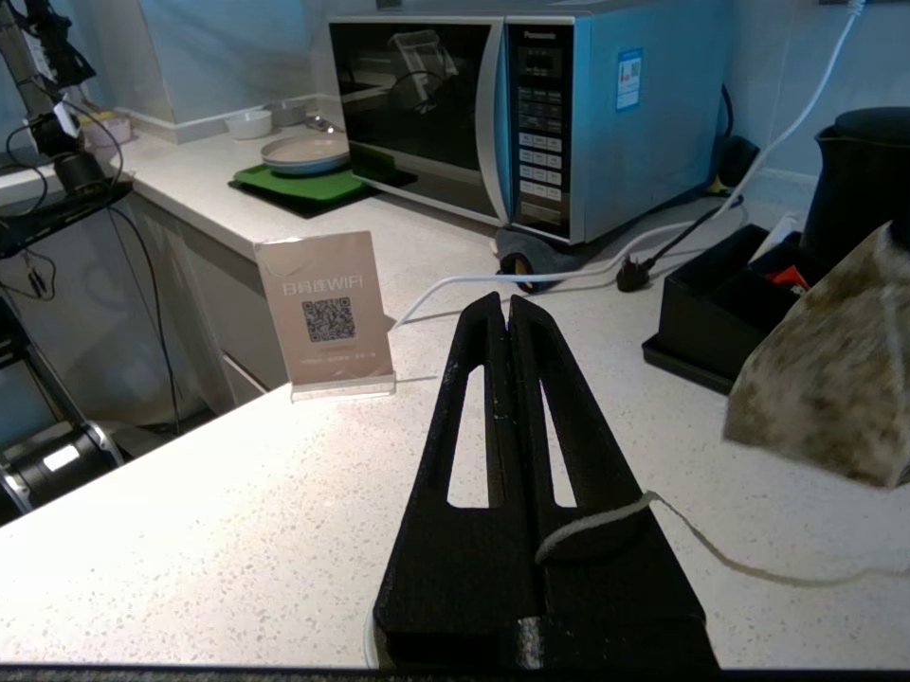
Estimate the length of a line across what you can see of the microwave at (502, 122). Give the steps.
Physical span: about 56.1 cm
Edges: (344, 122), (718, 122)
Apparent span = 718 - 344 = 374 px
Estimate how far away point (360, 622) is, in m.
0.394
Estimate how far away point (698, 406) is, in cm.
54.2
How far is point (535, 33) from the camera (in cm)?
66.7
